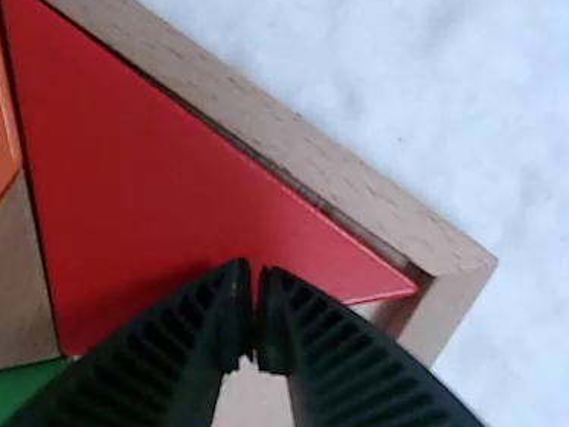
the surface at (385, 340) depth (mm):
105
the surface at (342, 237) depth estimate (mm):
137
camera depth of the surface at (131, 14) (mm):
125
